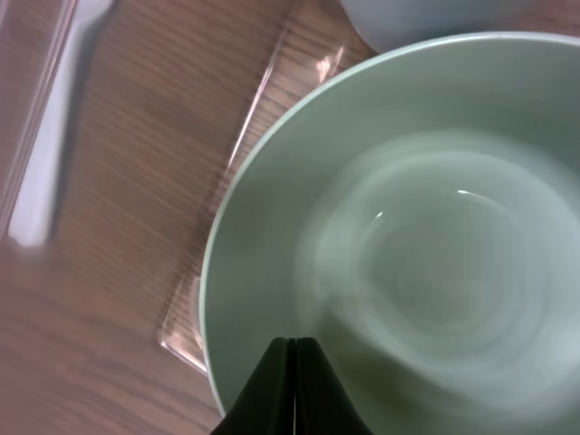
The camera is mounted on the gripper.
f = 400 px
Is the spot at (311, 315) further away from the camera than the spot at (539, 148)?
Yes

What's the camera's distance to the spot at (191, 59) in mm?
About 166 mm from the camera.

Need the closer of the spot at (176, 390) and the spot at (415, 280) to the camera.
Going with the spot at (415, 280).

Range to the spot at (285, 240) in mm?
About 129 mm from the camera.

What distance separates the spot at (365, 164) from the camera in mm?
The spot at (365, 164) sits about 131 mm away.

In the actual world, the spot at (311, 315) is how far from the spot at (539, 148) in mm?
They're about 88 mm apart.

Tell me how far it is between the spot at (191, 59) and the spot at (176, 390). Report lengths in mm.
About 144 mm, straight-line.

